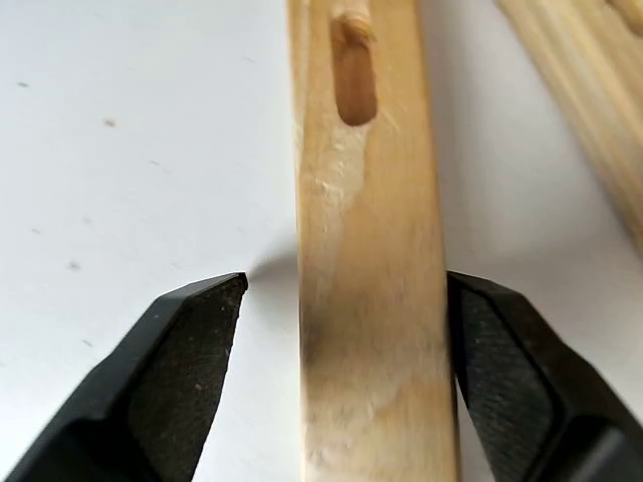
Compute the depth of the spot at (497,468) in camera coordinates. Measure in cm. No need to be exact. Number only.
6
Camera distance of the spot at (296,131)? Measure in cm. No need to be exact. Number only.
9
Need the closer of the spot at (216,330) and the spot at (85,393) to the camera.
spot at (85,393)
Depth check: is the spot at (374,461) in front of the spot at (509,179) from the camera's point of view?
Yes.
